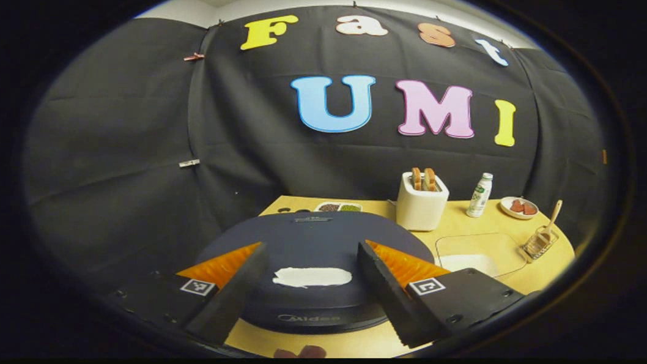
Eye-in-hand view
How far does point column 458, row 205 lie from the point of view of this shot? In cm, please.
Roughly 64.4 centimeters.
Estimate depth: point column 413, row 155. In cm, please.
Around 74.0 centimeters.
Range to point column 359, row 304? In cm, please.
Estimated at 10.1 centimeters.
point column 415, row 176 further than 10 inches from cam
Yes
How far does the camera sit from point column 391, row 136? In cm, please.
71.7 centimeters, roughly.
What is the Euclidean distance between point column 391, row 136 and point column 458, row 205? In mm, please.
Best guess: 425 millimeters.
